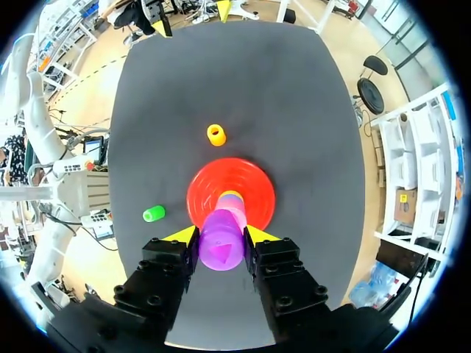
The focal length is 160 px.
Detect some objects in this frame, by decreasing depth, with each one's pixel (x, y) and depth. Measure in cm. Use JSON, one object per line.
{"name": "red plate", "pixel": [241, 176], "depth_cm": 28.3}
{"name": "green cup", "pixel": [156, 212], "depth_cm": 27.8}

